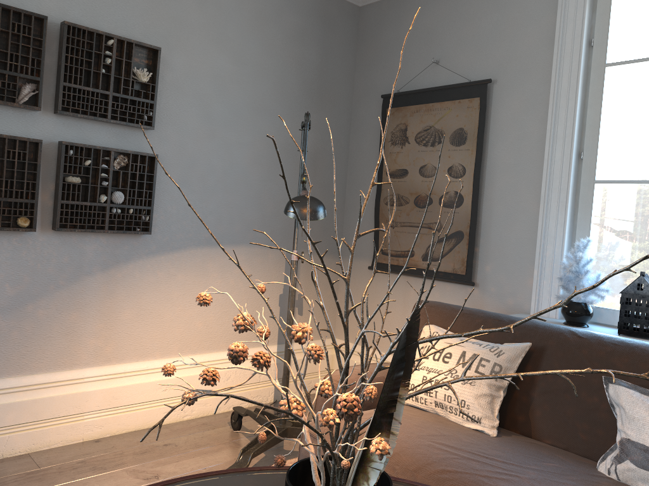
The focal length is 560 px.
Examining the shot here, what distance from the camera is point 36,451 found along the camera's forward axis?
262 cm

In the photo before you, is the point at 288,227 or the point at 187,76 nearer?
the point at 187,76

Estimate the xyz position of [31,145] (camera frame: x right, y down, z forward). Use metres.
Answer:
(-1.31, -0.42, 2.52)

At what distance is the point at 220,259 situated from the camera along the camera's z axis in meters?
3.26

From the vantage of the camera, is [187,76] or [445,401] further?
[187,76]

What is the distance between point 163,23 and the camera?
2918mm

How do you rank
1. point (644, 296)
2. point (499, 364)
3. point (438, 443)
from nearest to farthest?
point (438, 443) < point (499, 364) < point (644, 296)

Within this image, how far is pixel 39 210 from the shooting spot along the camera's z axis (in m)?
2.59

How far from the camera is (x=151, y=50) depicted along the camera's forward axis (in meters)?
2.86

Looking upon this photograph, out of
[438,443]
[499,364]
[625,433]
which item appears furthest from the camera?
[499,364]

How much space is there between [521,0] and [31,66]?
2.44 metres

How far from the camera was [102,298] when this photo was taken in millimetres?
2815

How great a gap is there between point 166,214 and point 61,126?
2.21 ft

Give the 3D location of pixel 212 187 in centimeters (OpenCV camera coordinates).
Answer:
(-63, -29, 319)

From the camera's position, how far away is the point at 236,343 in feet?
2.83

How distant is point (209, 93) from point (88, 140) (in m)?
0.73

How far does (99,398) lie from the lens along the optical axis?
2.80 m

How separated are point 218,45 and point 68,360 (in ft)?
6.05

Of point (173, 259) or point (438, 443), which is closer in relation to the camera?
point (438, 443)

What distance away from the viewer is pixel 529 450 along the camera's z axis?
196 cm

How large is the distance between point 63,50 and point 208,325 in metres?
1.60

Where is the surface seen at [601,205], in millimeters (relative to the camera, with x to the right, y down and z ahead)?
(1325, -160, 2685)

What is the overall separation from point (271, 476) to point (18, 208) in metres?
1.75
